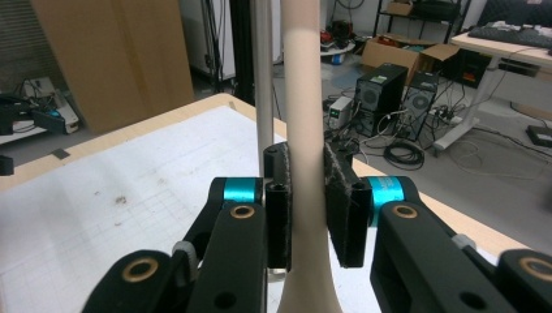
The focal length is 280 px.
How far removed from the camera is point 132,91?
1837mm

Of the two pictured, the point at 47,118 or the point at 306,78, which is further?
the point at 47,118

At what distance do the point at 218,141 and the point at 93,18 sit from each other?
4.743 ft

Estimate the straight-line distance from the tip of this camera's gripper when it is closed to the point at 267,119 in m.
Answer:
0.186

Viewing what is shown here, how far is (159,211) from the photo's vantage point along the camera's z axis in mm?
458

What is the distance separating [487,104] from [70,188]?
261.3 cm

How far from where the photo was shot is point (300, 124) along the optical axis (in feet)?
0.328

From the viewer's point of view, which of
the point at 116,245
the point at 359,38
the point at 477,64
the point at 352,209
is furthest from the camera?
the point at 359,38

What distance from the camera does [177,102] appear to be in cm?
206.2

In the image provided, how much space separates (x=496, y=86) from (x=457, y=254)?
6.481 feet

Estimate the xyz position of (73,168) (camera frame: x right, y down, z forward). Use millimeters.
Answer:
(-395, 25, 548)

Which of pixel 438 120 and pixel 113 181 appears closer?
pixel 113 181

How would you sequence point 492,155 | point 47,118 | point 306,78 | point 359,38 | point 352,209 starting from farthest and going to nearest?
point 359,38 → point 492,155 → point 47,118 → point 306,78 → point 352,209

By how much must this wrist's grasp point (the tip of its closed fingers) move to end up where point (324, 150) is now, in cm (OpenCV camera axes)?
(0.9, -0.9, -0.9)

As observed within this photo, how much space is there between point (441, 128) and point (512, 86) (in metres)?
0.426

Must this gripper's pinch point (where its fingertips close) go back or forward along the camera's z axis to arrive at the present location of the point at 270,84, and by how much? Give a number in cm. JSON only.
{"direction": "forward", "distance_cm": 15.9}

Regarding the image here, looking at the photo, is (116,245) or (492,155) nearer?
(116,245)

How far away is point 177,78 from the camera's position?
198.2cm

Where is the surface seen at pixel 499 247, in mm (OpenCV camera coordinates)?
(323, 131, 405)

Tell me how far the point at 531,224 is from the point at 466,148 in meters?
0.585

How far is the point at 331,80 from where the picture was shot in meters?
2.581

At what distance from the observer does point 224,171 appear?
21.28 inches

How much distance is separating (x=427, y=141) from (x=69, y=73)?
2.160m

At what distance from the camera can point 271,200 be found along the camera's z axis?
0.252 ft

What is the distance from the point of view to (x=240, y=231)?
0.199ft

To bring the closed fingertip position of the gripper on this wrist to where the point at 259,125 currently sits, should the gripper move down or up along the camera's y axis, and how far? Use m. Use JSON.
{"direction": "up", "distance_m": 0.038}

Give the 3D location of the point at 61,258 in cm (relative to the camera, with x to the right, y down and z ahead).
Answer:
(-29.7, 14.3, 39.0)
